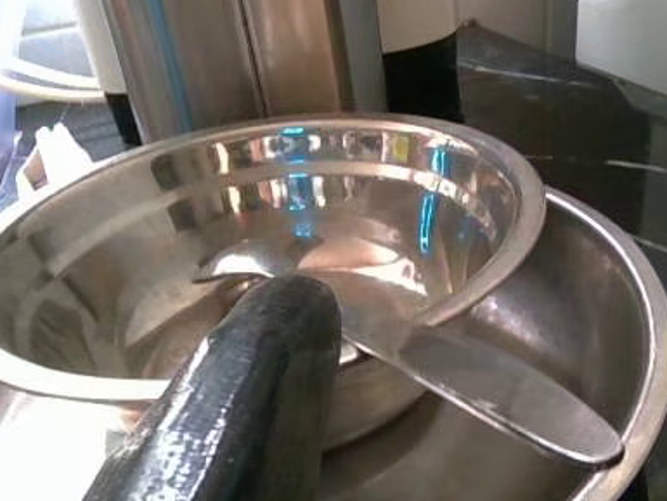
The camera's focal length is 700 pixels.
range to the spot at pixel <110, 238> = 7.6 in
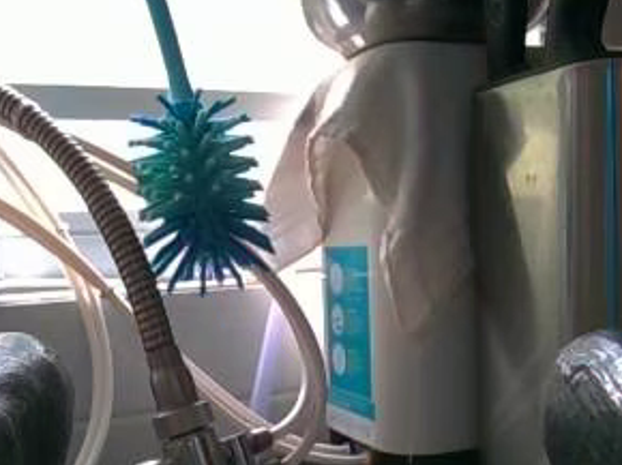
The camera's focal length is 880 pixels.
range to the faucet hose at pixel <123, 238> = 13.6 in
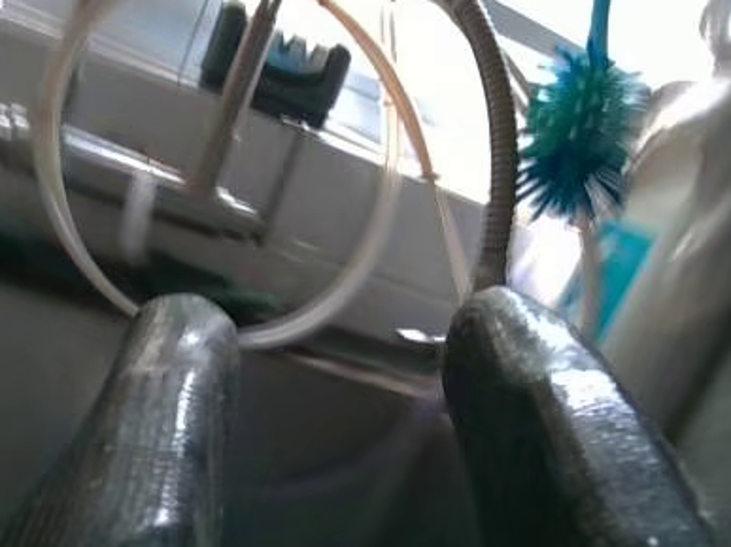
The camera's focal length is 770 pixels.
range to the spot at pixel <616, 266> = 19.7 in
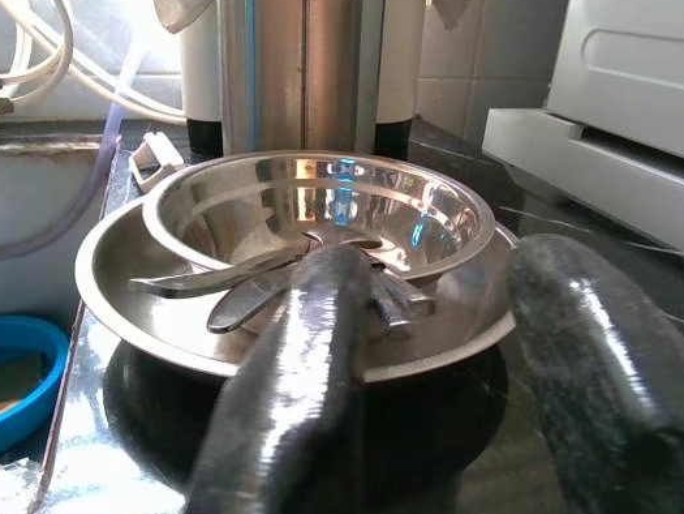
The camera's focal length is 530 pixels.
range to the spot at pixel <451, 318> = 7.7 in
